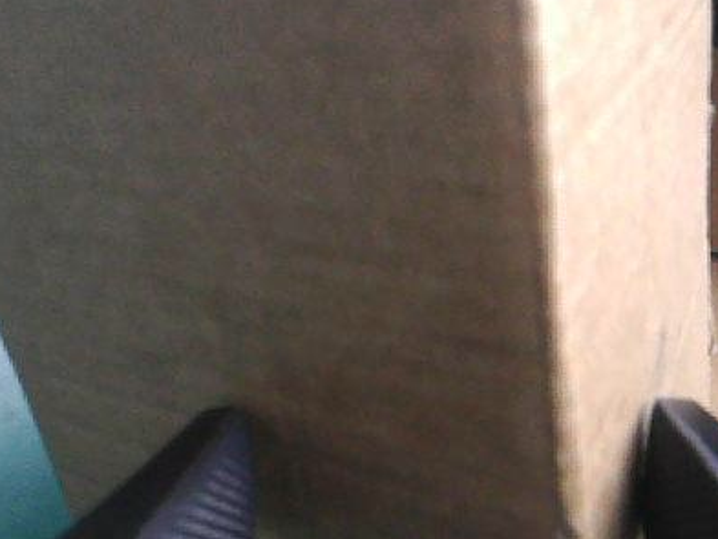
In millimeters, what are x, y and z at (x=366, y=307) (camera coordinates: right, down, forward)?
(1, 4, 98)

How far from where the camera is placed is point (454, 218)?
0.086 meters

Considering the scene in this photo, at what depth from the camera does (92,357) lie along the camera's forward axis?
0.136 m

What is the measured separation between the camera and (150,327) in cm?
12.3

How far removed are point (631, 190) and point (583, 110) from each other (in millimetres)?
23

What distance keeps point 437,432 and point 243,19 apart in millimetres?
48

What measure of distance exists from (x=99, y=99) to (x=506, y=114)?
5.3 centimetres

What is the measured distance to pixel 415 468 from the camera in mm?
105

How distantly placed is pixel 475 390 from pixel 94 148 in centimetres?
5.6

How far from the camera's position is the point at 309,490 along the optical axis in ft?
0.390

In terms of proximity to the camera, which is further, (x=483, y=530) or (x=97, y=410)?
(x=97, y=410)

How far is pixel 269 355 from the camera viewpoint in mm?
111

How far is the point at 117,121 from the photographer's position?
0.109 meters

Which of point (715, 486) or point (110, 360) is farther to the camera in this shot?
point (110, 360)

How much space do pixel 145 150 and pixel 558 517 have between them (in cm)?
6.2

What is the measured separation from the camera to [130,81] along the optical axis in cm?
10.4

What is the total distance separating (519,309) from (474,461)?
21 millimetres

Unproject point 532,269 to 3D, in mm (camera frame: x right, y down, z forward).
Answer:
(16, 0, 83)

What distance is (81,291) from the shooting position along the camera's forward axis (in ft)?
0.425

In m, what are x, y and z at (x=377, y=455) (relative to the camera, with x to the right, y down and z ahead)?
(0.002, 0.022, 0.108)

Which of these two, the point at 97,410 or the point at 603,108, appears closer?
the point at 603,108
